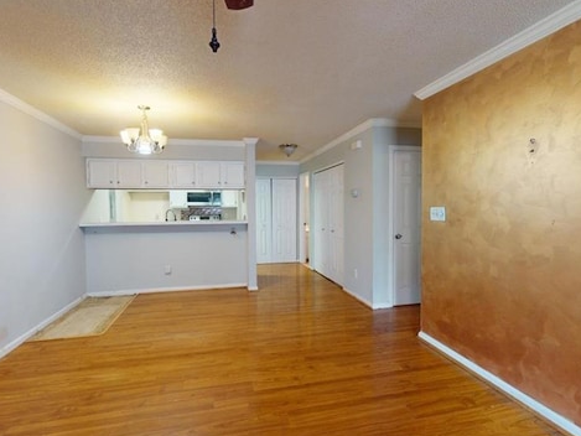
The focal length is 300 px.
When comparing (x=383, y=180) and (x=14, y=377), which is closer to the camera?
(x=14, y=377)

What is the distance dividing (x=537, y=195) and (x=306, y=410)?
6.52ft

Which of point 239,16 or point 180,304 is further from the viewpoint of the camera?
point 180,304

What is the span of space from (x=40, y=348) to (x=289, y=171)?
203 inches

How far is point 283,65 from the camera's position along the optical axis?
221 centimetres

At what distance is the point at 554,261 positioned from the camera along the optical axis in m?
1.85

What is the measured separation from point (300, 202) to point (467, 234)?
14.6 ft

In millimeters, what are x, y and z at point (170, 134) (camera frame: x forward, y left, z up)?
(4178, 1726, 1191)

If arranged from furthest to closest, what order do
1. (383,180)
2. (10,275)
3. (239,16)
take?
(383,180) > (10,275) > (239,16)

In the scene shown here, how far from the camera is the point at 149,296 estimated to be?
14.2 ft

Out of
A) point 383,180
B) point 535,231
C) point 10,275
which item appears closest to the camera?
point 535,231

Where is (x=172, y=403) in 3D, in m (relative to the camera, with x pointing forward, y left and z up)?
(1.98, 0.80, -1.25)

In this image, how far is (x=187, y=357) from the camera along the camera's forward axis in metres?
2.59

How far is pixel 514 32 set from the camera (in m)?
1.92

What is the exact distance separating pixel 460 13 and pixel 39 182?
399cm

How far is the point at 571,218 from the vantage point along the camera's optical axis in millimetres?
1757

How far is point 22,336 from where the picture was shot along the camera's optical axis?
2.81m

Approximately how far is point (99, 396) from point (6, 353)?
134 cm

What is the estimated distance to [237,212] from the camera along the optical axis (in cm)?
515

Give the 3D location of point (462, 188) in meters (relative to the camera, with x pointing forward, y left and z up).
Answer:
(2.49, -1.38, 0.24)

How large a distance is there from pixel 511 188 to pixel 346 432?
6.19ft

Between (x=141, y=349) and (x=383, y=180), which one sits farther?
(x=383, y=180)

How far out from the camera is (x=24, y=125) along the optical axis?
2870 mm
